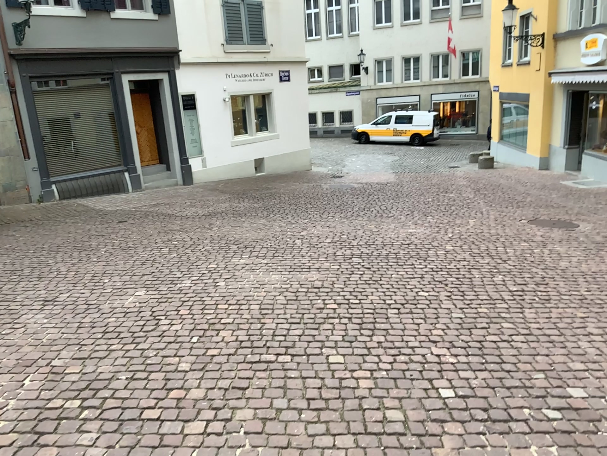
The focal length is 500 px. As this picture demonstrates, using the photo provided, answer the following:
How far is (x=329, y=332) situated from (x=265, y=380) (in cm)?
83

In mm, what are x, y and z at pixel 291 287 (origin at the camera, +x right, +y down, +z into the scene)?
(-64, 568, 4832)

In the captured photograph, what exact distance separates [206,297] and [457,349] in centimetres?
229

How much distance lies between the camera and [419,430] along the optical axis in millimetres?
2475

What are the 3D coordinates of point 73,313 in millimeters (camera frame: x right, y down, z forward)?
(-1907, 722, 4262)

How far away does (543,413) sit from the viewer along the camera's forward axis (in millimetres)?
2596

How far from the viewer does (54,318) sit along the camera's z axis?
4164 mm

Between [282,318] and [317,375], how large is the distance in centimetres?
101

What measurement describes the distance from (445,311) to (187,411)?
90.1 inches

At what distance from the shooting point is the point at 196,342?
3570 mm

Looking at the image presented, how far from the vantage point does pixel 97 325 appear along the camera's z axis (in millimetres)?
3947

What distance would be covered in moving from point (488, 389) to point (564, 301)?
6.00 feet

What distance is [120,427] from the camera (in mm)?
2523

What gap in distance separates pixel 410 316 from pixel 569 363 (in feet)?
3.89

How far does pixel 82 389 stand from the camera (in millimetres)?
2924

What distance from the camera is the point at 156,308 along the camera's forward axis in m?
4.30

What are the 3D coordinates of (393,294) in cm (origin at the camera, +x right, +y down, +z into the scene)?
(86, 60, 452)

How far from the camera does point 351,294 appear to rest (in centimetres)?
455
